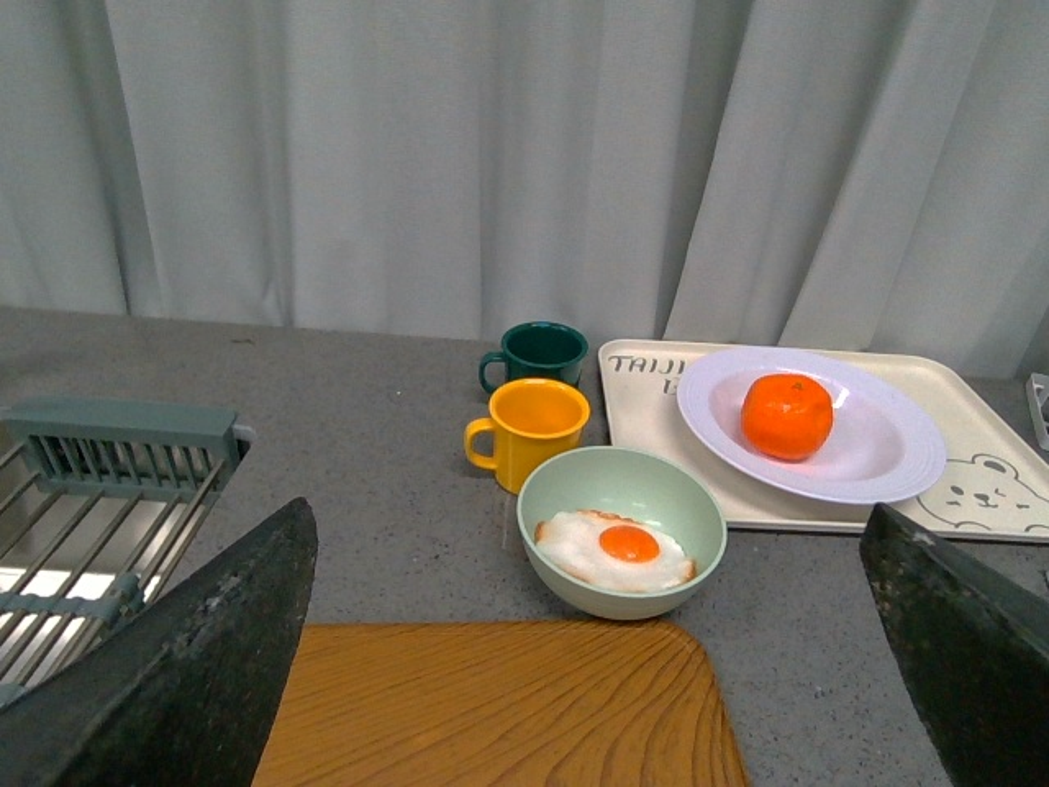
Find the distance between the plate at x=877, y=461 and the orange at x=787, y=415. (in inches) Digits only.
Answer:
4.4
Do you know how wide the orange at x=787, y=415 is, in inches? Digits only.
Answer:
2.9
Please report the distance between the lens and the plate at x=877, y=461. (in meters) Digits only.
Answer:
0.577
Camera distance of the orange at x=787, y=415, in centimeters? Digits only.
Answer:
53.8
